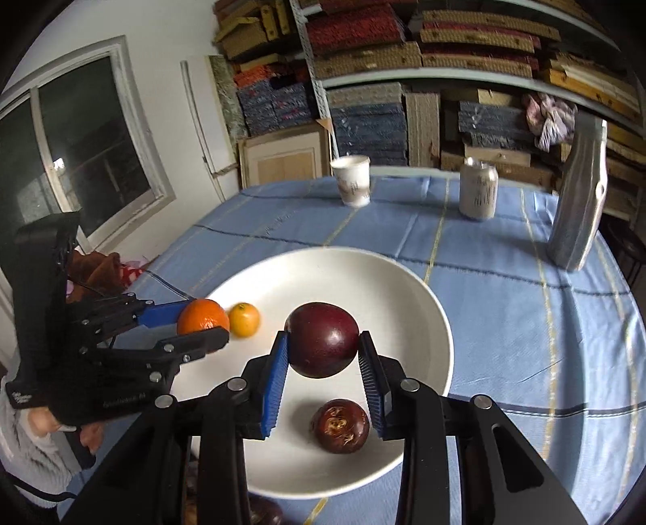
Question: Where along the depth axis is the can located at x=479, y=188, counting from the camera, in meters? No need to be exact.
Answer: 0.31 meters

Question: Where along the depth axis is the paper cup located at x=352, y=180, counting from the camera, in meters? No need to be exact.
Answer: 0.42 meters

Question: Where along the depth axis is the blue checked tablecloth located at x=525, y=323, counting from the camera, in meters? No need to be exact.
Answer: 0.19 meters

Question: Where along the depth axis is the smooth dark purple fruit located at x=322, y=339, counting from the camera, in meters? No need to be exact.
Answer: 0.12 meters

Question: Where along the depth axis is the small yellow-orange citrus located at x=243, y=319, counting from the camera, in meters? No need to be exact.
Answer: 0.23 meters

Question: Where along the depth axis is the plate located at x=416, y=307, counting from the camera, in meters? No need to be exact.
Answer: 0.22 meters

